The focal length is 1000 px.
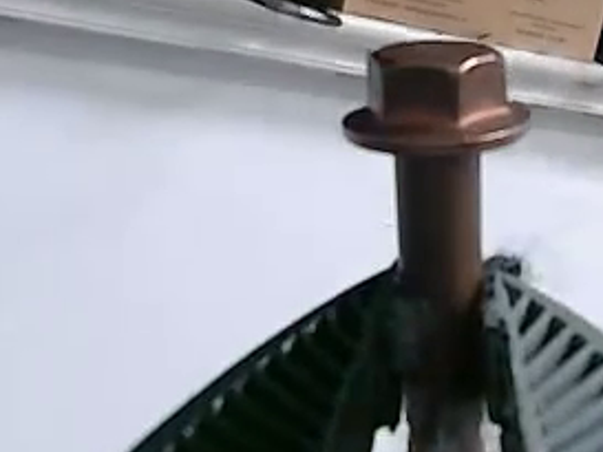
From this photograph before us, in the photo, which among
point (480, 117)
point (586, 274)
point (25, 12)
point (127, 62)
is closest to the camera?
point (480, 117)

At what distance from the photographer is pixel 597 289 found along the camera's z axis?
2.092ft

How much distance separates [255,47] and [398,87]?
373mm

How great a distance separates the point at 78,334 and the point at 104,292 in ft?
0.076

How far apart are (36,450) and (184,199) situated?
13.9cm

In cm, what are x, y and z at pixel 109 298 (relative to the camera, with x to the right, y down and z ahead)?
(-9.2, 3.5, 50.5)

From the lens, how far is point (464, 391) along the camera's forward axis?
11.8 cm

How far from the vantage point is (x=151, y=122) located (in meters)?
0.488

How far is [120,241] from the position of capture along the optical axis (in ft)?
1.638

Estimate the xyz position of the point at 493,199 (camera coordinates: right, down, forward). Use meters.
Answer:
(0.114, -0.015, 0.584)

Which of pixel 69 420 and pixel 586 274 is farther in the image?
pixel 586 274

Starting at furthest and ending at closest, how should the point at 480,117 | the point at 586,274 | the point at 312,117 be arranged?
the point at 586,274, the point at 312,117, the point at 480,117

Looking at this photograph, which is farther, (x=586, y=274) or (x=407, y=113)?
(x=586, y=274)

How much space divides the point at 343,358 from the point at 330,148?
42.3 cm

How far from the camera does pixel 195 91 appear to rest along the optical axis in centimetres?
49.3

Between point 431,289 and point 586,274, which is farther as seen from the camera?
point 586,274

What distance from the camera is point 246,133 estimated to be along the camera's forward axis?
20.04 inches

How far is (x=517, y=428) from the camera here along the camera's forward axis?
3.84 inches

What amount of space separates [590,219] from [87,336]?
31.2 centimetres

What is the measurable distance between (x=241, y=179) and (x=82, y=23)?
0.384 ft

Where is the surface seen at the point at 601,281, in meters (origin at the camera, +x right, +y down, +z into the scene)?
(0.196, 0.037, 0.637)

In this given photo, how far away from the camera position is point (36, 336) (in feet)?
1.627

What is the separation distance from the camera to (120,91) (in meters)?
0.478
